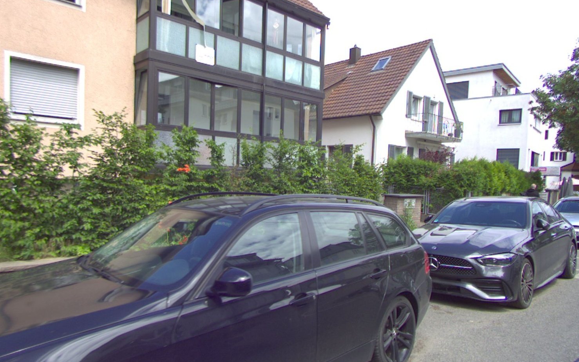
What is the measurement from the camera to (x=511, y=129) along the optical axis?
2969cm

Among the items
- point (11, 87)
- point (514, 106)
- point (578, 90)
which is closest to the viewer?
point (11, 87)

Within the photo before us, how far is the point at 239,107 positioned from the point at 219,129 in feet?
3.86

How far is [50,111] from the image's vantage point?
873cm

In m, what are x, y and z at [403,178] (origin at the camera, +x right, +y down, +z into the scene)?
(4.52, -0.09, 16.14)

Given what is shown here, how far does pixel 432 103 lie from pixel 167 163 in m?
20.1

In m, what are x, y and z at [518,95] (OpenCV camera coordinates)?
(16.16, -5.82, 29.47)

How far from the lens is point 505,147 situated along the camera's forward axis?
1182 inches

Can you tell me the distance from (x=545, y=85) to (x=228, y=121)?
13.8 meters

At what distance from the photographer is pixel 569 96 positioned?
16428mm

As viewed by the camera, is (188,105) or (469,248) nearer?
(469,248)

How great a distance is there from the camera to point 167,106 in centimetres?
1192

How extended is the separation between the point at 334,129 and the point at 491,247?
16.5 m

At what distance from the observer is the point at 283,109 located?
48.6ft

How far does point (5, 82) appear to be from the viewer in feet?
26.1

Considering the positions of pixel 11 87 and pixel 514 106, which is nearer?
pixel 11 87

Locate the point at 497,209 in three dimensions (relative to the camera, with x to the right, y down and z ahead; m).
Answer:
(4.16, 0.56, 8.27)

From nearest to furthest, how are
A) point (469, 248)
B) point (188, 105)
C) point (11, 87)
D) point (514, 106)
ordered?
point (469, 248)
point (11, 87)
point (188, 105)
point (514, 106)

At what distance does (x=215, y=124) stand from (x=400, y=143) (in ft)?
36.5

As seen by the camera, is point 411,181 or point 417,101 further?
point 417,101

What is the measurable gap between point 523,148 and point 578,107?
1191cm

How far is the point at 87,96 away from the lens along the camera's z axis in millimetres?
9183

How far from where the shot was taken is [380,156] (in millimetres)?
19451
